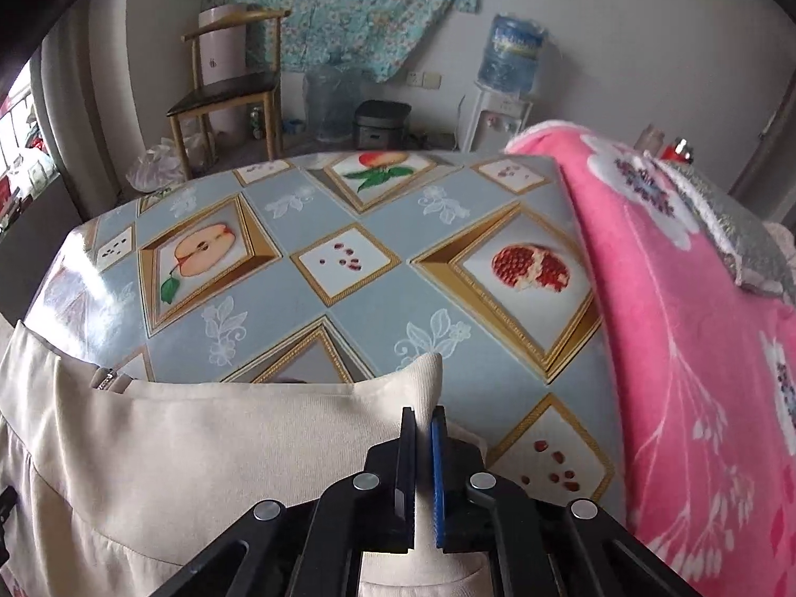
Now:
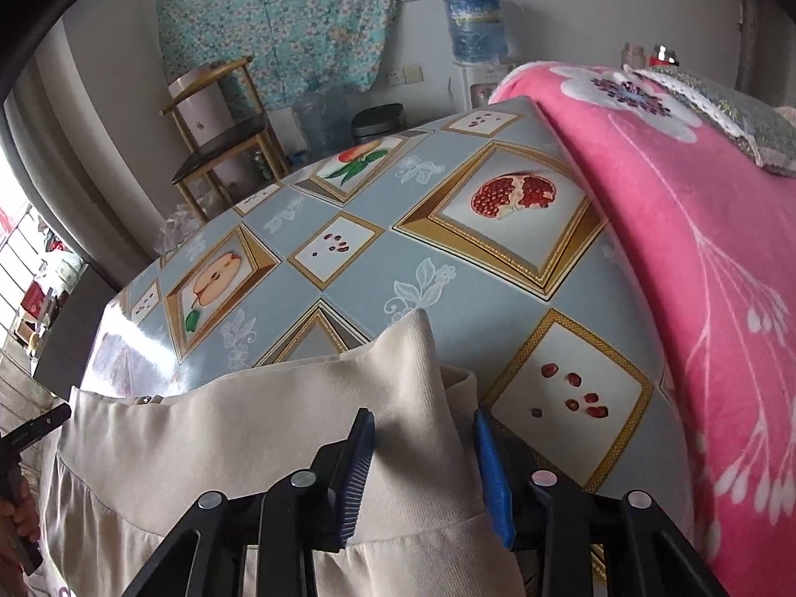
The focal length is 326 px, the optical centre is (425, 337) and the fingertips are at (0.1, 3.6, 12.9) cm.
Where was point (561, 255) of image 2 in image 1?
[565, 344]
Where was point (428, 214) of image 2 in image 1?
[448, 260]
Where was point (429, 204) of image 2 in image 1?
[451, 249]
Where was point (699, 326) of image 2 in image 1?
[654, 425]
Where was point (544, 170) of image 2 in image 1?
[561, 251]
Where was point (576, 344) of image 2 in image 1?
[565, 428]
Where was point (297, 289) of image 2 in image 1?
[299, 296]
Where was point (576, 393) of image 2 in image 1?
[558, 469]
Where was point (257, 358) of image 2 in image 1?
[245, 360]
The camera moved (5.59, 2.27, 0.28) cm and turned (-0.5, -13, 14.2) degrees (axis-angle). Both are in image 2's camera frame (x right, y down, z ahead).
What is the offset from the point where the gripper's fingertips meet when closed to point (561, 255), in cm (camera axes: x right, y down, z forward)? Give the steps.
Match in image 1: (565, 344)
Lens distortion: small
Corrected for the turn = (565, 344) rotated by (0.5, 13, -14.2) degrees = (660, 293)
Disparity in x = 660 - 561 = 99 px
Pixels from centre = 660 - 425 = 235 px
Depth = (focal length × move right - pixels from centre × move ahead) / disparity = (326 × 5.59 - 235 × 0.28) / 99 = (1822.34 - 65.8) / 99 = 1756.54 / 99 = 17.7 cm
Right of the camera ≈ 8.1 cm
Down from the camera ≈ -4.9 cm
Offset = (right, down, depth) - fingertips = (8.1, -4.9, 17.7) - (0.1, 3.6, 12.9) = (8.0, -8.5, 4.8) cm
Between the fingers? no
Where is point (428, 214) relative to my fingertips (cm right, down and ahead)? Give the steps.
Match in image 1: (448, 260)
Lens distortion: small
Corrected for the turn = (448, 260) rotated by (0.5, 13, -14.2) degrees = (503, 241)
Disparity in x = 503 - 428 = 75 px
Pixels from centre = 503 - 425 = 78 px
Depth = (focal length × move right - pixels from centre × move ahead) / disparity = (326 × 5.59 - 78 × 0.28) / 75 = (1822.34 - 21.84) / 75 = 1800.5 / 75 = 24.0 cm
Right of the camera ≈ 0.2 cm
Down from the camera ≈ -9.6 cm
Offset = (right, down, depth) - fingertips = (0.2, -9.6, 24.0) - (0.1, 3.6, 12.9) = (0.1, -13.2, 11.1) cm
Between the fingers? no
